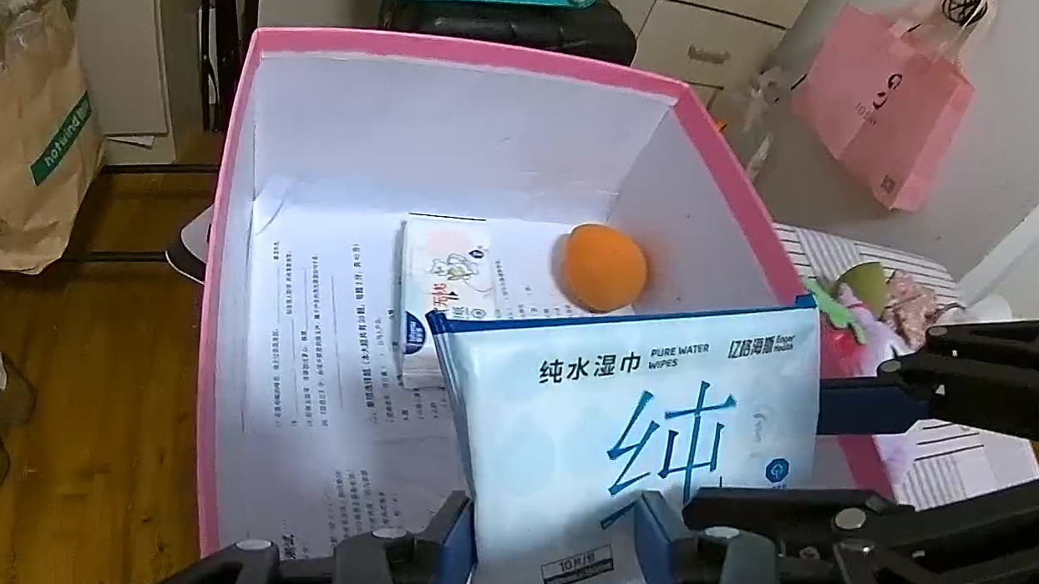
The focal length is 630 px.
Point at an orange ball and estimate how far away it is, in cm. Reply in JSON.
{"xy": [603, 268], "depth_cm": 30.6}
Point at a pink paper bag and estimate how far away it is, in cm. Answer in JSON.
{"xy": [886, 91], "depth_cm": 86.8}
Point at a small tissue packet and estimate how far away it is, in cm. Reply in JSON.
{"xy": [575, 415], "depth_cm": 14.7}
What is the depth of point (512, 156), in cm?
29.6
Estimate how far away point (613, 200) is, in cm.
33.9
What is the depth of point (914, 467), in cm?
35.2
